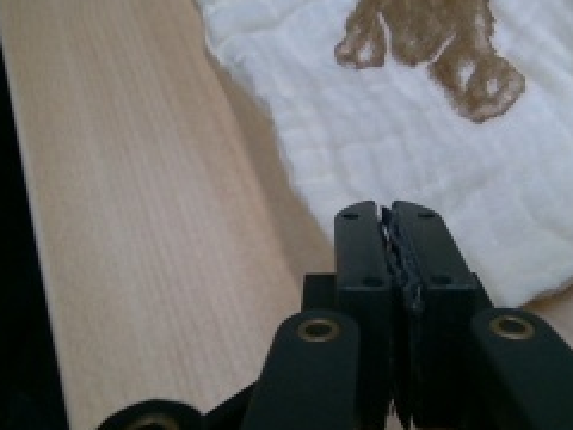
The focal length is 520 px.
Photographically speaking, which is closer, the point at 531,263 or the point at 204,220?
the point at 531,263

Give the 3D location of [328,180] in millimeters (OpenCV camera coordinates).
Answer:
(12, -9, 139)

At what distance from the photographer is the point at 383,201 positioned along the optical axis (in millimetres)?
125

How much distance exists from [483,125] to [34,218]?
0.136 m

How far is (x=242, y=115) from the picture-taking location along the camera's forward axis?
0.165m

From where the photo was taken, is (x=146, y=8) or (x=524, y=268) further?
(x=146, y=8)

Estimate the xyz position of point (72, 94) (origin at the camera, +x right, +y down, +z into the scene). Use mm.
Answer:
(-73, -42, 188)

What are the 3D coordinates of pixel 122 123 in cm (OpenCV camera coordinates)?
(-5.3, -3.0, 17.6)

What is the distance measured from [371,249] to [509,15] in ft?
0.368

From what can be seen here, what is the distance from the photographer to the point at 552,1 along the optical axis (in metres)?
0.151

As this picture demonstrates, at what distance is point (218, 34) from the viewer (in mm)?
181

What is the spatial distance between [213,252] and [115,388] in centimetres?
4.1

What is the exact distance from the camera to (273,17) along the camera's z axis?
7.06 inches

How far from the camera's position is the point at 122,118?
177mm

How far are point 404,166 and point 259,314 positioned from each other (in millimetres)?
53

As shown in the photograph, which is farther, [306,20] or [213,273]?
[306,20]

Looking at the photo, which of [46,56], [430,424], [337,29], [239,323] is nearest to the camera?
[430,424]

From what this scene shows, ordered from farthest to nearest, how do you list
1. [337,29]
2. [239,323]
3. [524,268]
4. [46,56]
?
1. [46,56]
2. [337,29]
3. [239,323]
4. [524,268]

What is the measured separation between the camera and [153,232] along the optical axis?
0.502 ft

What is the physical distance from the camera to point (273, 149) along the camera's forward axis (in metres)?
0.156

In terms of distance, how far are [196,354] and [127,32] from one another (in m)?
0.125

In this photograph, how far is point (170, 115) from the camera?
172 mm

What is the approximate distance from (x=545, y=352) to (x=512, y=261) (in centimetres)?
4.9
